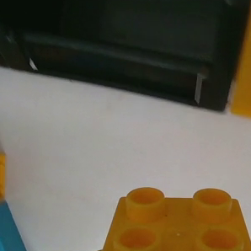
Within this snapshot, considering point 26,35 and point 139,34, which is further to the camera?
point 139,34

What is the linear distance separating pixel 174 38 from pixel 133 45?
0.082 ft

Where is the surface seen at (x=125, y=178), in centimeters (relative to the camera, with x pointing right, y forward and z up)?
(0.0, 21.1, -3.4)

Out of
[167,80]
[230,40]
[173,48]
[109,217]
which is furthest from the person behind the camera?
[109,217]

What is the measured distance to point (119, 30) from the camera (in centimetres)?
20.5

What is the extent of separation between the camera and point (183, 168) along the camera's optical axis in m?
0.20

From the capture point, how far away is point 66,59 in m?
0.17

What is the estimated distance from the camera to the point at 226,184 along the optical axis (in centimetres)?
19.2

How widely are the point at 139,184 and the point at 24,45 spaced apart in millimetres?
102

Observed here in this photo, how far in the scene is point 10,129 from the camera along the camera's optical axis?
0.766ft

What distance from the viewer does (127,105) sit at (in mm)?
208

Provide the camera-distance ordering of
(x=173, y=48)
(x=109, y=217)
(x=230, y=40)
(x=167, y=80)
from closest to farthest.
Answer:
1. (x=230, y=40)
2. (x=167, y=80)
3. (x=173, y=48)
4. (x=109, y=217)

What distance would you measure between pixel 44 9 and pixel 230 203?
15.8 centimetres

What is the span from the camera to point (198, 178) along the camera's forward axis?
7.77 inches

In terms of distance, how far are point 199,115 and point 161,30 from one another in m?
0.05

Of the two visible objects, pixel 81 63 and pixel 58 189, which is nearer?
pixel 81 63

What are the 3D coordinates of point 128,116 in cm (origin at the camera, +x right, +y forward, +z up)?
(0.2, 20.8, 0.5)

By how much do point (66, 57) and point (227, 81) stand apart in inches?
3.20

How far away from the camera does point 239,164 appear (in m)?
0.19

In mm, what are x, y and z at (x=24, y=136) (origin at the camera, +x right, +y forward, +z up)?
(-66, 231, -7)

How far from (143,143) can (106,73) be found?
5.4cm

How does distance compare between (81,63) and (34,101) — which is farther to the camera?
(34,101)

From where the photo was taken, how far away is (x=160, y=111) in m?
0.20
